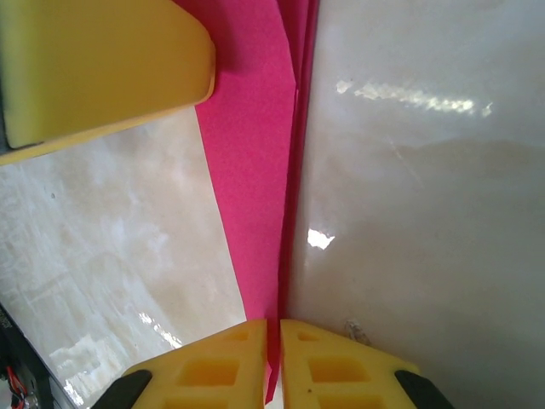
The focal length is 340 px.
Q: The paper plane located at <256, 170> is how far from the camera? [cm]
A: 8.3
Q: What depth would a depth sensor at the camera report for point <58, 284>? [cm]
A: 21.0
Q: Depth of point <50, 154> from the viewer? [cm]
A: 16.8
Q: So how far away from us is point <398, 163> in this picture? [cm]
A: 6.4
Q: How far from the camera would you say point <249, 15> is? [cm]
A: 7.1
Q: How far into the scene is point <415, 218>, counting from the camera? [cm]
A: 6.4
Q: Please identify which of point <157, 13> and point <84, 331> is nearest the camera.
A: point <157, 13>
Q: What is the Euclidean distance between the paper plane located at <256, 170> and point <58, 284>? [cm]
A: 19.2
